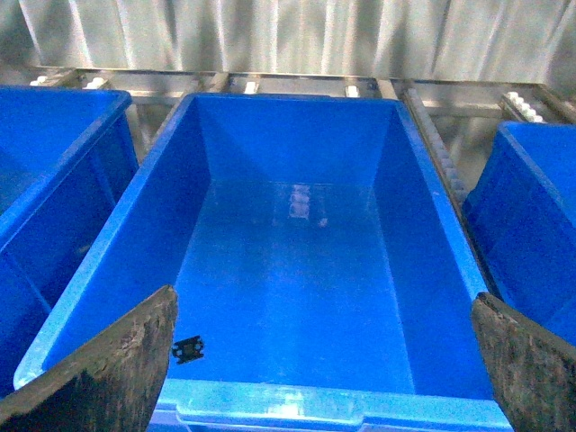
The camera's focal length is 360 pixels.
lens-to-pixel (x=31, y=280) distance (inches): 15.0
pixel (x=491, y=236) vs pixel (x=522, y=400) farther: pixel (x=491, y=236)
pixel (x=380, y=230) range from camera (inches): 23.8
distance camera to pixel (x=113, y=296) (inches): 13.3
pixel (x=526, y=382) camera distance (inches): 3.1
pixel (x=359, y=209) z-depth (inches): 25.6
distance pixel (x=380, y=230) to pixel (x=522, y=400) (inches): 21.1
